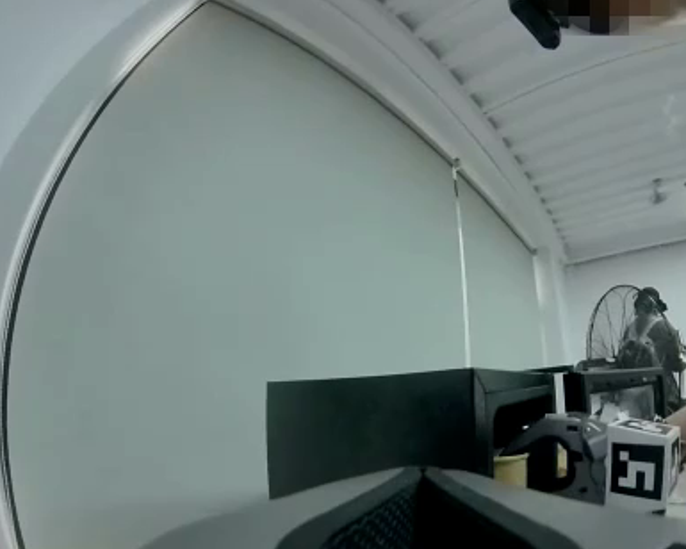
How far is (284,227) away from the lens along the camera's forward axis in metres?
0.93

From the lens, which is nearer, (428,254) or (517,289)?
(428,254)

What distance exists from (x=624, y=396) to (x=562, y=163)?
2517 mm

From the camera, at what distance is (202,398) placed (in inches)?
24.59

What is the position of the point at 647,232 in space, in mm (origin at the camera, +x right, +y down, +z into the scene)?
(3866, -859, 2201)

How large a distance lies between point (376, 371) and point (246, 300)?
524 mm

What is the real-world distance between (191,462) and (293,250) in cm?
67.6

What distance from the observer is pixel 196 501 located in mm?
511

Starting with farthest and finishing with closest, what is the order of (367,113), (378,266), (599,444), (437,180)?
(437,180) → (367,113) → (378,266) → (599,444)

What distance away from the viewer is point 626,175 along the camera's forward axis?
5.744 ft

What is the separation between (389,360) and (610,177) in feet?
9.47

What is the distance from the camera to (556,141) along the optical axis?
70.67 inches

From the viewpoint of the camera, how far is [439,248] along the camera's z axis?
1.47 m

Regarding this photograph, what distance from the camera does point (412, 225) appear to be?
137.3 cm

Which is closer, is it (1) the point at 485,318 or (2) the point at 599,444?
(2) the point at 599,444

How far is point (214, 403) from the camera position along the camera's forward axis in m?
0.64

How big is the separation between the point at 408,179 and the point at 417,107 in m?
0.55

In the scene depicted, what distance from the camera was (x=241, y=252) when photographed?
32.11 inches

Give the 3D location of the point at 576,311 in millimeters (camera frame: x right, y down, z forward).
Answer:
(3174, 354, 2801)

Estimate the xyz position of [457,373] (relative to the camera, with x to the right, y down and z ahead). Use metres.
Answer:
(0.083, 0.072, 0.177)

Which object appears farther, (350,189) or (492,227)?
(492,227)

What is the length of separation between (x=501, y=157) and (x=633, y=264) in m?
2.65

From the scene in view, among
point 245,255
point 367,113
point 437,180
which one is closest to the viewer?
point 245,255
